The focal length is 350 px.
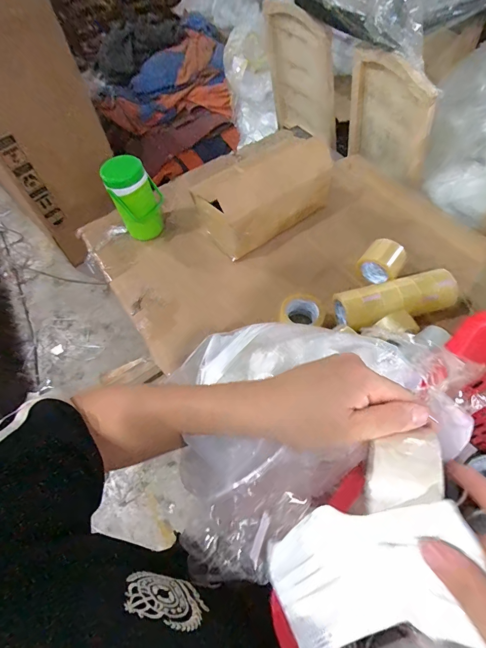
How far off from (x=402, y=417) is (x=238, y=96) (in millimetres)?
2316

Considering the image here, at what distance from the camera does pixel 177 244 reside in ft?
3.279

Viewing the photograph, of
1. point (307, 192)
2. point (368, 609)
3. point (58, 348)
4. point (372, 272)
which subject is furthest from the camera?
point (58, 348)

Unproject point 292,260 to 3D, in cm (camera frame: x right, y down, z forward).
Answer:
(14.9, -19.0, 103.4)

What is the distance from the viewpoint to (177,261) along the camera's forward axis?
0.971 meters

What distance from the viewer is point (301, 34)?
1.392 m

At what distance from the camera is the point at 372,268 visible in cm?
94.8

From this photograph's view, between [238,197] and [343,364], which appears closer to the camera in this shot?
[343,364]

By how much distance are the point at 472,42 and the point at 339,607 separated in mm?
1770

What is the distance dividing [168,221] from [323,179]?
1.714 feet

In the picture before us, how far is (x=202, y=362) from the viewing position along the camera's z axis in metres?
0.602

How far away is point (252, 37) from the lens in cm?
216.2

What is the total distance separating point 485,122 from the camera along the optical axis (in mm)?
972

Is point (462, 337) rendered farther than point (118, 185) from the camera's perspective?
No

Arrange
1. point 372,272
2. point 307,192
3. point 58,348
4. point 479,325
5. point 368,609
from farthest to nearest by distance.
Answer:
1. point 58,348
2. point 307,192
3. point 372,272
4. point 479,325
5. point 368,609

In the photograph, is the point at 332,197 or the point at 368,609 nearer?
the point at 368,609

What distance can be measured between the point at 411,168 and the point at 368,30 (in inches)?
16.97

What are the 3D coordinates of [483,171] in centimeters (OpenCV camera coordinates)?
(71.4, -45.4, 102.8)

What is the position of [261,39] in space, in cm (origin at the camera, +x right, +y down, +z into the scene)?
(11.8, -177.1, 215.1)

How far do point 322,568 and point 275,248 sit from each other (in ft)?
2.821

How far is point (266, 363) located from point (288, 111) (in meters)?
1.745

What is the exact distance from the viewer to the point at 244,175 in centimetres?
98.7

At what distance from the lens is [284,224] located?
104.9 cm
